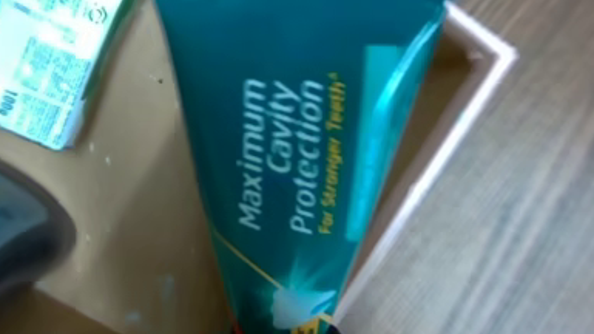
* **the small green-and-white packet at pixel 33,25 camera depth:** 19.3 cm
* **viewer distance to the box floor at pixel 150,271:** 24.4 cm
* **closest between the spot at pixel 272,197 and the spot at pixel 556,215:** the spot at pixel 272,197
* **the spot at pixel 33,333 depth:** 21.3 cm
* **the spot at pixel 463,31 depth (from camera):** 13.6 cm
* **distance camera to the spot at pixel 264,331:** 7.5 cm
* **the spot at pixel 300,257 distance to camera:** 6.9 cm
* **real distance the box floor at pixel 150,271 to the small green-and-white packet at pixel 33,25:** 12.3 cm
